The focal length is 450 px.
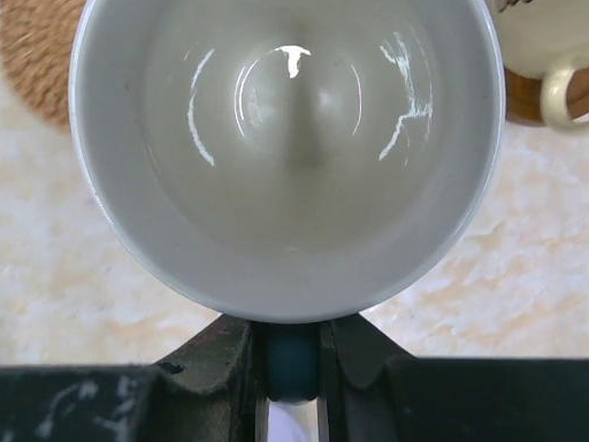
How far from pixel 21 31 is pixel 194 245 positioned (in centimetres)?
21.4

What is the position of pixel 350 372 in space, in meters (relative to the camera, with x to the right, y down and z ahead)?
(0.009, 0.024, 0.070)

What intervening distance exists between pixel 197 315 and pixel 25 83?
156mm

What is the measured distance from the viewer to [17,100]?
0.808 ft

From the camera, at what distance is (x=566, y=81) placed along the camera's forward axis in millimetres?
240

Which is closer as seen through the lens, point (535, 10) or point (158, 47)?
point (158, 47)

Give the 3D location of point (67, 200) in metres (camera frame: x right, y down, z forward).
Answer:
(-0.125, -0.011, 0.250)

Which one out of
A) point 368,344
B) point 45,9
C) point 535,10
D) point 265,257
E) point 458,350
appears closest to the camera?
point 368,344

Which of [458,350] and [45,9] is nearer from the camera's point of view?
[45,9]

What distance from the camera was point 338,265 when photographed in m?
0.105

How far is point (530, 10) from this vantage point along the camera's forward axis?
213mm

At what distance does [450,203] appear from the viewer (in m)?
0.096

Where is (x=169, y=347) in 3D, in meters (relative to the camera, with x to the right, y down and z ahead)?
(-0.070, 0.071, 0.257)

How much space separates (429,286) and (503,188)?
7.5cm

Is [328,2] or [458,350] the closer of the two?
[328,2]

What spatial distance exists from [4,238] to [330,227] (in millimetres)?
212

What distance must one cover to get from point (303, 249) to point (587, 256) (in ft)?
0.811

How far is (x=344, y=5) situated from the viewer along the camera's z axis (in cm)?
11.2

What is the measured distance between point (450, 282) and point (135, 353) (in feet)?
0.618

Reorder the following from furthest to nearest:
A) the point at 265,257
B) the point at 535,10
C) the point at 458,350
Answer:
the point at 458,350, the point at 535,10, the point at 265,257

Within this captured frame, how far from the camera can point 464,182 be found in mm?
95

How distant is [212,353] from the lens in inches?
3.26

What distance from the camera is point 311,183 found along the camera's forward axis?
136 mm
